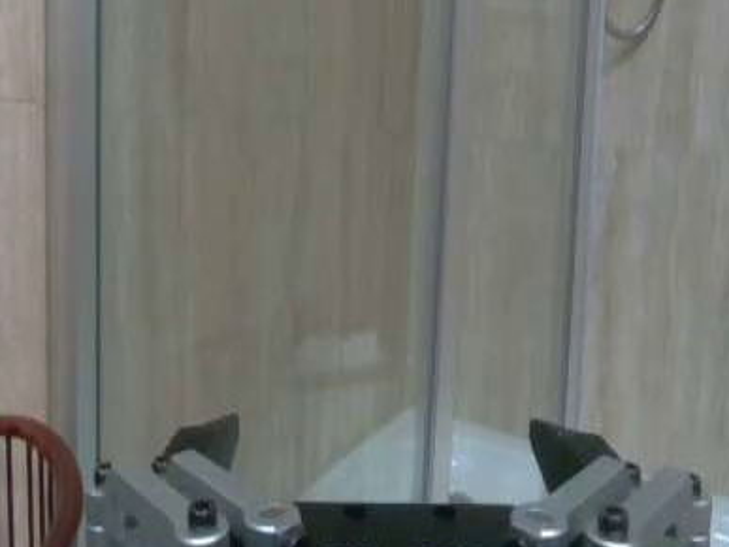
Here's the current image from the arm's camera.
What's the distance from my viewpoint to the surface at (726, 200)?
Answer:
0.967 meters.
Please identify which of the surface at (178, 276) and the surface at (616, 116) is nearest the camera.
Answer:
The surface at (178, 276).
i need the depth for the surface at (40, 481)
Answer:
0.431 meters.
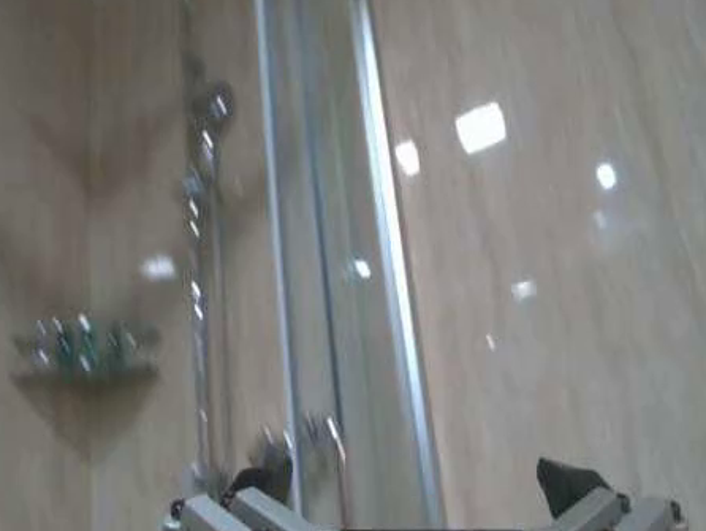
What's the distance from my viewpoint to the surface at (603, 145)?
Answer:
0.889 meters.
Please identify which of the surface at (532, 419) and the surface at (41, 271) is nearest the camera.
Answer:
The surface at (532, 419).
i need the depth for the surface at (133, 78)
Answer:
1.319 meters.
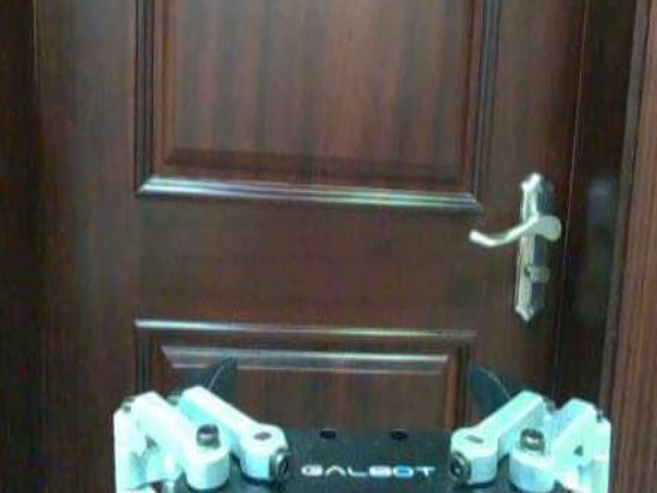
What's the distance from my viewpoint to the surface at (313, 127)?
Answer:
0.576 meters.
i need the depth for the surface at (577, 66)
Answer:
0.582 meters.
